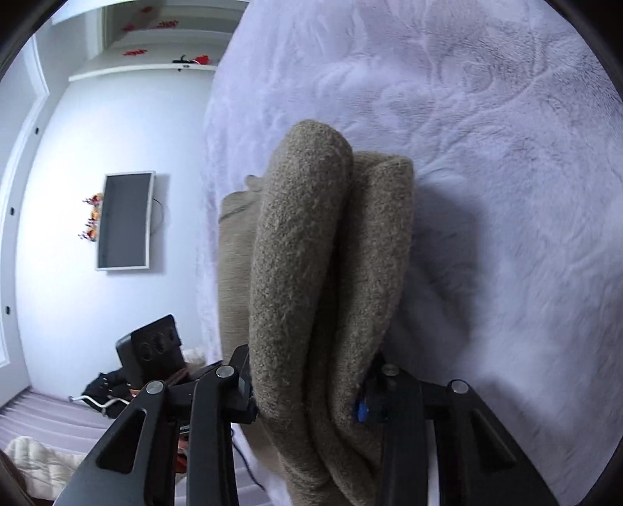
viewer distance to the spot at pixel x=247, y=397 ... 3.0 inches
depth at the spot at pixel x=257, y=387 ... 3.0 inches
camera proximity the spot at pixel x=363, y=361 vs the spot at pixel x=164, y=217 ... the spot at pixel x=363, y=361
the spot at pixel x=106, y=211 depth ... 52.1 inches
